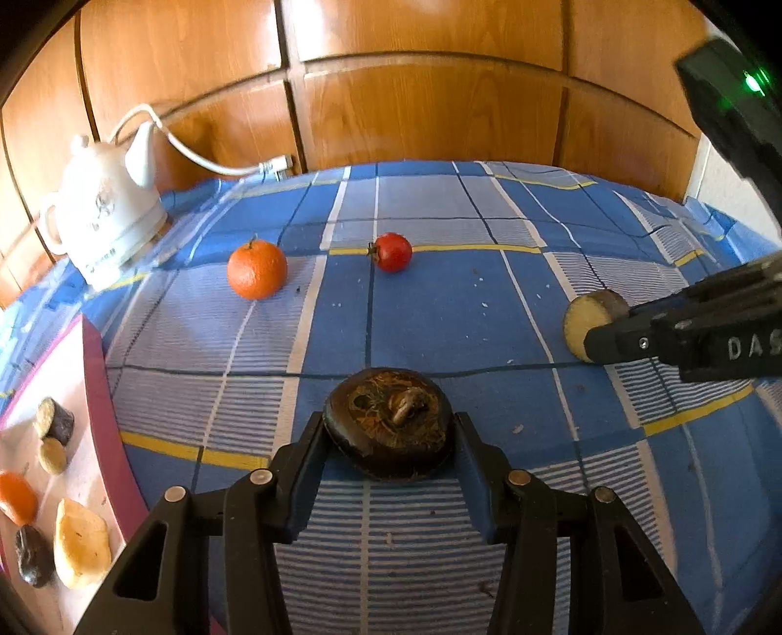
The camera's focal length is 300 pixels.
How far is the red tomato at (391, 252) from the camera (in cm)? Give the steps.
Real size ≈ 2.7 cm
Edges: (377, 237), (406, 267)
Apparent size = sqrt((406 - 377)^2 + (267 - 237)^2) = 42 px
Distance = focal length * real size / apparent size = 300 * 2.7 / 42 = 19.3 cm
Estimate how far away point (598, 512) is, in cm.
5.4
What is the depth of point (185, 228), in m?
0.290
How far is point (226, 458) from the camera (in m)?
0.114
